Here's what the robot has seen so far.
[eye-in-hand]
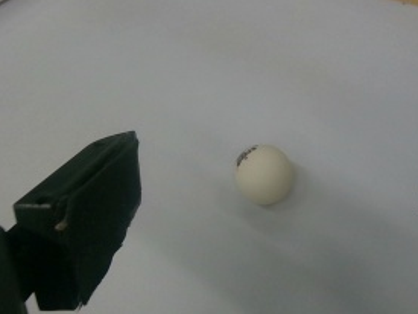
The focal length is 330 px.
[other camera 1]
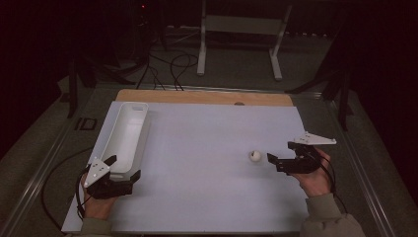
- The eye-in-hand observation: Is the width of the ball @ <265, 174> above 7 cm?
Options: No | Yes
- No
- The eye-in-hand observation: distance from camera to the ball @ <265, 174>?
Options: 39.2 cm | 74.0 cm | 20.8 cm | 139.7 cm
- 20.8 cm
